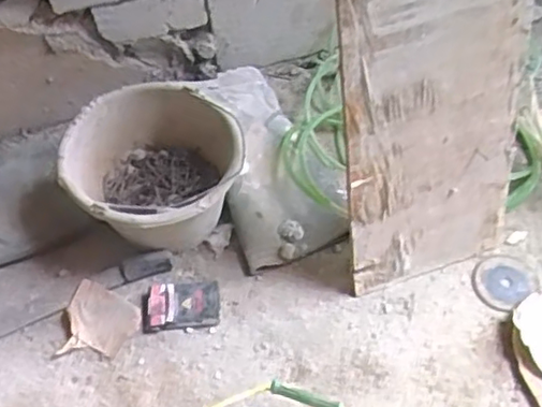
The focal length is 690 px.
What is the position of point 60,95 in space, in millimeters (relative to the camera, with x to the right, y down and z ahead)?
(-349, -180, 1151)

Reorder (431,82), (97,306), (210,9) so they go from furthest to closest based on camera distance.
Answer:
(210,9), (97,306), (431,82)

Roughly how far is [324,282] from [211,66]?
1.458 feet

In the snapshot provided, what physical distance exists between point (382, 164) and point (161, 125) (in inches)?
14.97

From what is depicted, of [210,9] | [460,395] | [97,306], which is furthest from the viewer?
[210,9]

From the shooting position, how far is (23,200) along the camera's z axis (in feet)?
3.55

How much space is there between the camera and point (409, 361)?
0.91 meters

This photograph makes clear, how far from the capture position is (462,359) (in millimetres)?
906

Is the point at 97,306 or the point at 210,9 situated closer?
the point at 97,306

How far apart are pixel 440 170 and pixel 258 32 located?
0.46 metres

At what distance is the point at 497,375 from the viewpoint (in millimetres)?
890

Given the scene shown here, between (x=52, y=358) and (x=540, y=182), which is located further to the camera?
(x=540, y=182)

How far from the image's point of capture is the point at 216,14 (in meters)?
1.12

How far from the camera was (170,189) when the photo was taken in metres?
1.03

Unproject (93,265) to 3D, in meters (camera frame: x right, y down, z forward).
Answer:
(-0.261, 0.092, 1.022)

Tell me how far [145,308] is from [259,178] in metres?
0.27

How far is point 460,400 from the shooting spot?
0.88 metres

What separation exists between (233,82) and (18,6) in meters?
0.34

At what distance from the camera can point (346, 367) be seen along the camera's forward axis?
0.92 meters

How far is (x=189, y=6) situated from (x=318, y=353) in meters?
0.57

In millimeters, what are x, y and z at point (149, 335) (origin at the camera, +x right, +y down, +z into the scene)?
(-168, 183, 959)

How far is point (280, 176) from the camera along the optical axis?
108.4cm

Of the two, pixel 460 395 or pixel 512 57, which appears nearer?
pixel 512 57
